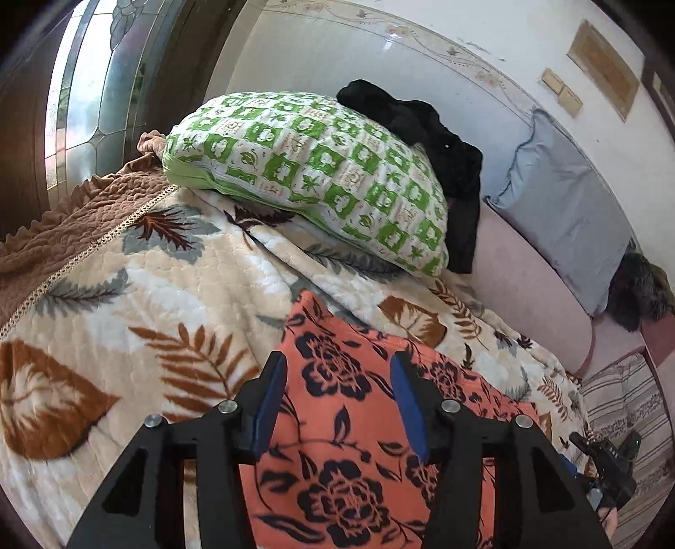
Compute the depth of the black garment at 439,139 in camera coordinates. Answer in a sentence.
The distance between the lens and the black garment at 439,139 is 17.3 inches.
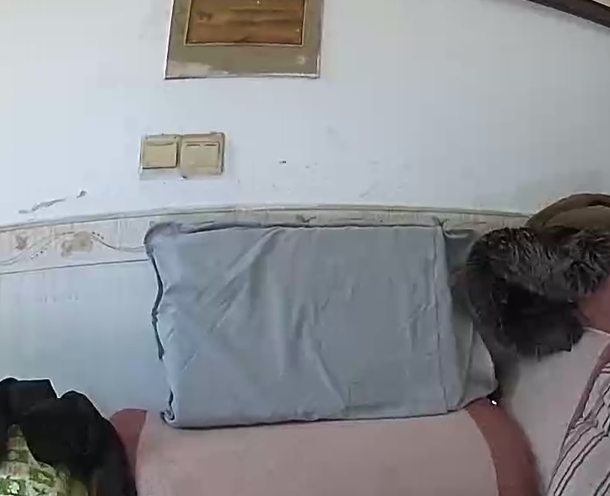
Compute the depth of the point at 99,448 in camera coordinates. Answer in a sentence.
The distance between the lens and the point at 99,448 is 30.0 inches.
